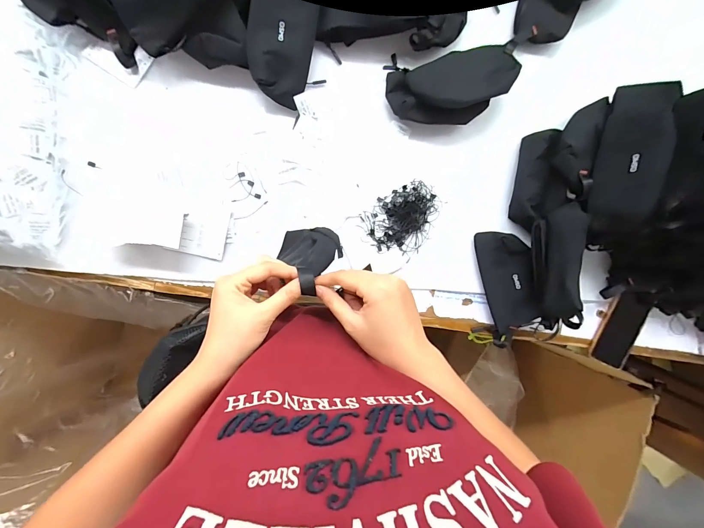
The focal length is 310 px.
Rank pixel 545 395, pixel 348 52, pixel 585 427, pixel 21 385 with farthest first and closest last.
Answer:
pixel 545 395 > pixel 585 427 > pixel 21 385 > pixel 348 52

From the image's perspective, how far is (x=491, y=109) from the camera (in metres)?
0.562

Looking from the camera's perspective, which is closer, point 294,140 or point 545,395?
point 294,140

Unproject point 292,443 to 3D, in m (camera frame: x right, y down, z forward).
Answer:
(-0.035, 0.106, 0.180)

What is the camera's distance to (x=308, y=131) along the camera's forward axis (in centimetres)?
52.6

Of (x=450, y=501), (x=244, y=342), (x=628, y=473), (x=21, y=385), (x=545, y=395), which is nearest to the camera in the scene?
(x=450, y=501)

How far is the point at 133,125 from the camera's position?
20.13 inches

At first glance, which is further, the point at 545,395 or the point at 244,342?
the point at 545,395

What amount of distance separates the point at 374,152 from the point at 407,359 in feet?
1.290

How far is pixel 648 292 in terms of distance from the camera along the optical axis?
603 mm

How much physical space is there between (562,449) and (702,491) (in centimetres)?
92.9

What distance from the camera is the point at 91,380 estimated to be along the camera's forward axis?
0.963 metres

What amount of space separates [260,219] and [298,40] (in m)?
0.289

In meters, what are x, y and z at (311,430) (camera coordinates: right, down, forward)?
(-0.025, 0.104, 0.191)

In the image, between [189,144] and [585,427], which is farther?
[585,427]

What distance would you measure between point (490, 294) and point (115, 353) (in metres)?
1.174

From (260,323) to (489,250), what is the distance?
439 mm

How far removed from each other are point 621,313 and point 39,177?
3.606 feet

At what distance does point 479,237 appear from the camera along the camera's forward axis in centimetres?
55.9

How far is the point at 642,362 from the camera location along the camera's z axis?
1281mm

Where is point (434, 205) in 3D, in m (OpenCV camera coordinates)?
(0.149, -0.105, 0.551)

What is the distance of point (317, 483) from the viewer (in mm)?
161

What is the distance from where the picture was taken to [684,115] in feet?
1.474
